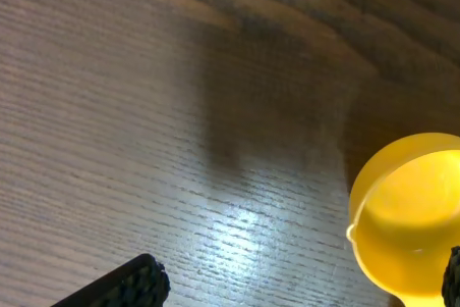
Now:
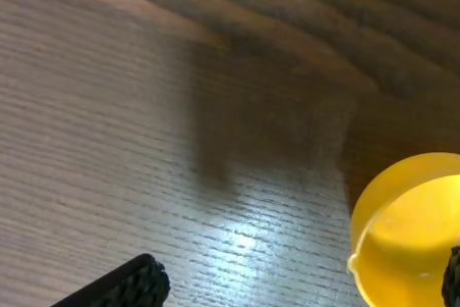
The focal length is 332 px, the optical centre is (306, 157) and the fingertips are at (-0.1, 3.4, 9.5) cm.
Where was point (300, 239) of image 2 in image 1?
[301, 215]
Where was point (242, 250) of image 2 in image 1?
[246, 224]
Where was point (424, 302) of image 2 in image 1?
[418, 276]
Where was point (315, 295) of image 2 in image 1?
[314, 269]
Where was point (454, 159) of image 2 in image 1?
[448, 137]
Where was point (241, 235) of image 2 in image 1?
[245, 209]
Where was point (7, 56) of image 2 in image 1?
[27, 32]
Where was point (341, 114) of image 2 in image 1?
[343, 96]
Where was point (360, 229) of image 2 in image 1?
[358, 203]
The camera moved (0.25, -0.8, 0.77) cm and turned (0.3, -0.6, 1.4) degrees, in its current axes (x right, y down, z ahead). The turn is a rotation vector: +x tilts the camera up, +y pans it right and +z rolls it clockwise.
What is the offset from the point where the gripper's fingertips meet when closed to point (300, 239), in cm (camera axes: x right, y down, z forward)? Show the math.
Match in image 1: (301, 215)
Lens distortion: small
With the camera's turn undone = (301, 215) rotated by (-0.3, 0.6, -1.4) degrees = (306, 217)
Shift in y = 217 - 239 = -22 px
Pixels from centre = 217 - 157 = 60 px
Depth = (focal length · move down - pixels from centre · move ahead) / shift = (332 · (-0.8) - 60 · 0.77) / (-22) = (-265.6 - 46.2) / (-22) = -311.8 / (-22) = 14.2 cm
Right of the camera = (x - centre x) · depth / focal length = (300 - 306) · 14.2 / 332 = -0.3 cm
Down from the camera = (y - centre y) · depth / focal length = (239 - 157) · 14.2 / 332 = 3.5 cm
From the fingertips = (right, down, depth) - fingertips = (-0.3, 3.5, 14.2) - (-0.1, 3.4, 9.5) = (-0.2, 0.1, 4.7) cm
Between the fingers? no
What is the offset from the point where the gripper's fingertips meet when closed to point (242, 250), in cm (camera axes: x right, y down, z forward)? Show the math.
Match in image 1: (246, 224)
Lens distortion: small
With the camera's turn undone = (246, 224) rotated by (-0.3, 0.6, -1.4) degrees = (251, 227)
Shift in y = 227 - 250 = -23 px
Pixels from centre = 227 - 157 = 70 px
Depth = (focal length · move down - pixels from centre · move ahead) / shift = (332 · (-0.8) - 70 · 0.77) / (-23) = (-265.6 - 53.9) / (-23) = -319.5 / (-23) = 13.9 cm
Right of the camera = (x - centre x) · depth / focal length = (242 - 306) · 13.9 / 332 = -2.7 cm
Down from the camera = (y - centre y) · depth / focal length = (250 - 157) · 13.9 / 332 = 3.9 cm
From the fingertips = (right, down, depth) - fingertips = (-2.7, 3.9, 13.9) - (-0.1, 3.4, 9.5) = (-2.6, 0.5, 4.4) cm
Between the fingers? no
